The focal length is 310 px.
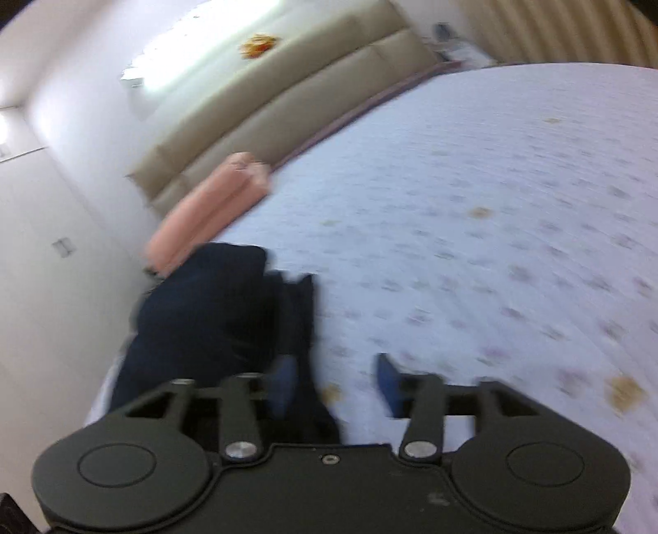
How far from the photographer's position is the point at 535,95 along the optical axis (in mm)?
475

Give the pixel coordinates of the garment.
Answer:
(214,312)

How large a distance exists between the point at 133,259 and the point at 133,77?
136.4cm

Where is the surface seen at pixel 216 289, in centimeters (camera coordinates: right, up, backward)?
(-9.7, -0.1, -24.1)

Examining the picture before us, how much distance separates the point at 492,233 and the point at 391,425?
20.2 cm

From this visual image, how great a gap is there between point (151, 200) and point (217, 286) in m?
1.869

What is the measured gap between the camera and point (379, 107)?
55.36 inches

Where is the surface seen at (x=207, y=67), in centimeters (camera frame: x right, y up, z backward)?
(-80.4, 140.6, -145.1)

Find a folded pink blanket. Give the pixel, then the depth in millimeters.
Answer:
(210, 206), 1132 millimeters

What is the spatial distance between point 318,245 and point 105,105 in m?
2.184

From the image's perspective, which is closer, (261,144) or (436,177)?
(436,177)

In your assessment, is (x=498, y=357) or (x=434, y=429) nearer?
(x=434, y=429)

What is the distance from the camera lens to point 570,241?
19.9cm

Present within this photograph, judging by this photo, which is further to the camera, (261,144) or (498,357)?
(261,144)

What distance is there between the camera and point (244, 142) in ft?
5.090

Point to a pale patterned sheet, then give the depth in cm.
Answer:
[473,214], 30.7 cm

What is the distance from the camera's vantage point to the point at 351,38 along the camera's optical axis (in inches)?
52.85

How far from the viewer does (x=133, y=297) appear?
1.832m

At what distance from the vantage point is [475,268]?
249mm

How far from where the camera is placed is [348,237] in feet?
1.422
